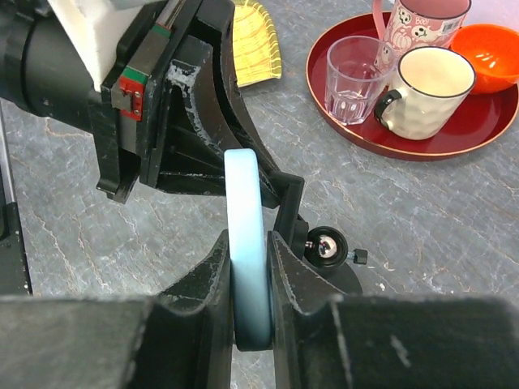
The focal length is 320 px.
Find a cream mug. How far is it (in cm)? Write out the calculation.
Location: (433, 80)
Edges: (396, 72), (452, 112)
Span in the image = √((452 − 396)² + (112 − 72)²) = 69 px
True span ≈ 8.4 cm
Depth = focal length × true span ÷ span in the image = 320 × 8.4 ÷ 69 = 39.0 cm
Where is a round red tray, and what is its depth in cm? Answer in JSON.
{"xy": [482, 119], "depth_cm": 44.4}
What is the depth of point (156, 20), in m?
0.12
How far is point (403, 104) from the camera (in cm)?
38.7
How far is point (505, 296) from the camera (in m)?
0.34
